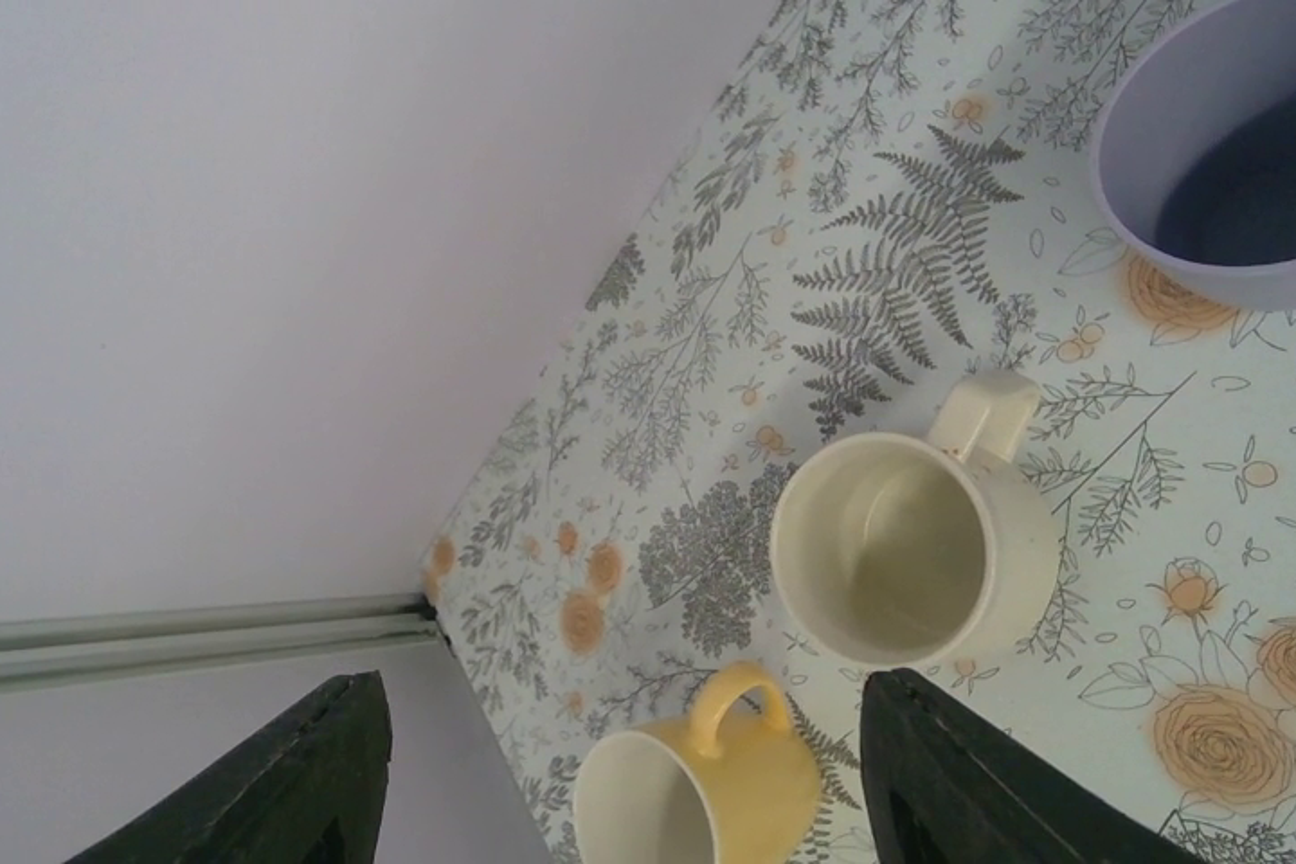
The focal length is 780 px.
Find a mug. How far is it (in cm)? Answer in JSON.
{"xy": [913, 544], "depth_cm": 35.6}
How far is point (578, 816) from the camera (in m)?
0.350
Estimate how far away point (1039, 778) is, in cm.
6.3
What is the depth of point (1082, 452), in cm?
31.4
